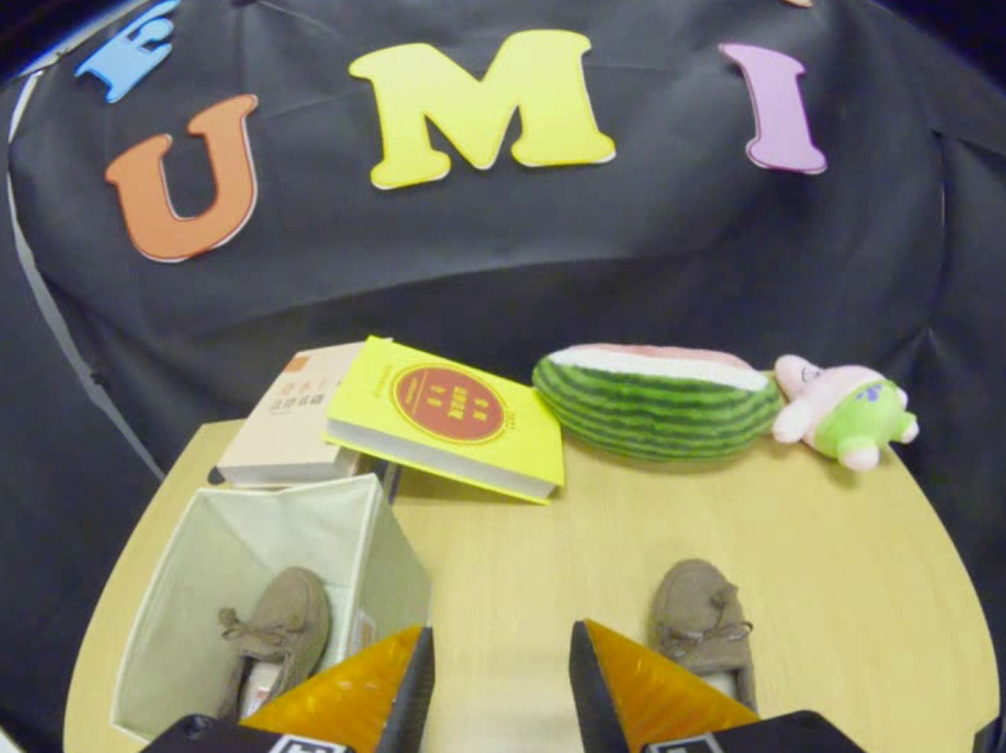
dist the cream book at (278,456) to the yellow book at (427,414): 173 mm
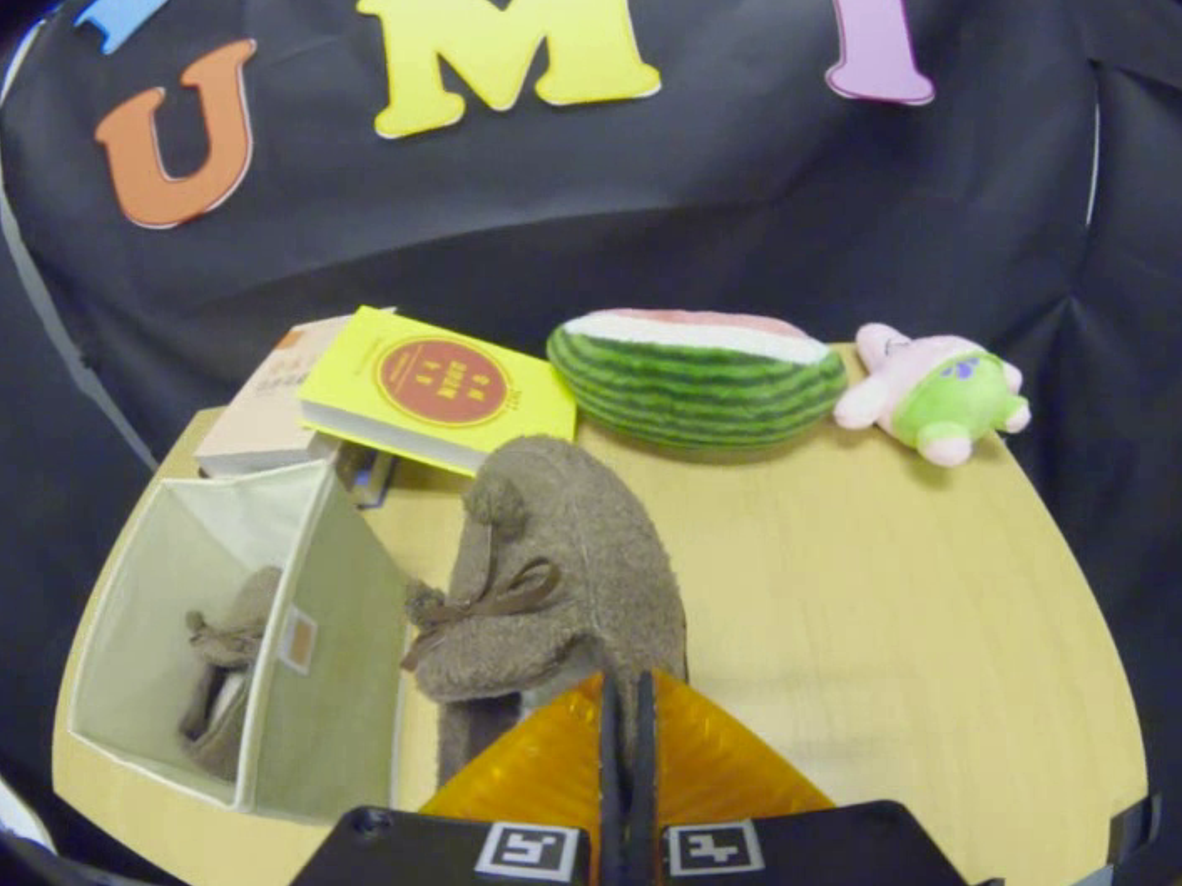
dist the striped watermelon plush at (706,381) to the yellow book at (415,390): 268 mm
